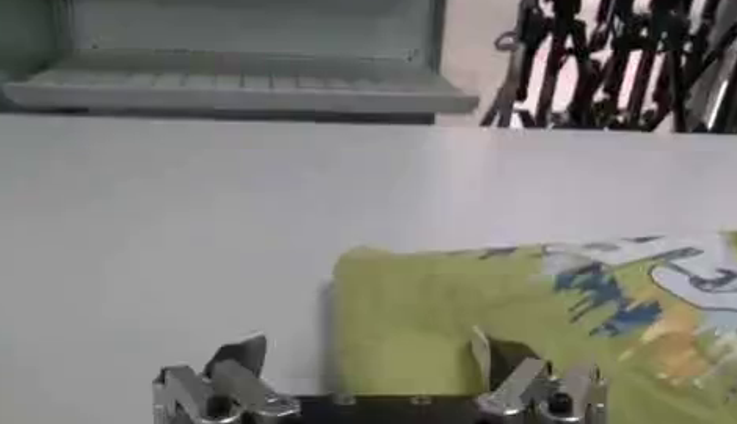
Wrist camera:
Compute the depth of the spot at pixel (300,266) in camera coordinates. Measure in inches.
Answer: Depth: 12.1 inches.
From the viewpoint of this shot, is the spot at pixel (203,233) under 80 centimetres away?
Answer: Yes.
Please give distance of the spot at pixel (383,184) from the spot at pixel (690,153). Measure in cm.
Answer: roughly 39.6 centimetres
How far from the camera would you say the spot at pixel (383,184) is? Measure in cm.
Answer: The camera is 44.0 centimetres from the spot at pixel (383,184).
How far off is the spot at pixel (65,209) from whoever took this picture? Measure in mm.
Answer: 347 millimetres or so.
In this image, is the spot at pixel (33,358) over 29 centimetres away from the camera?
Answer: No.
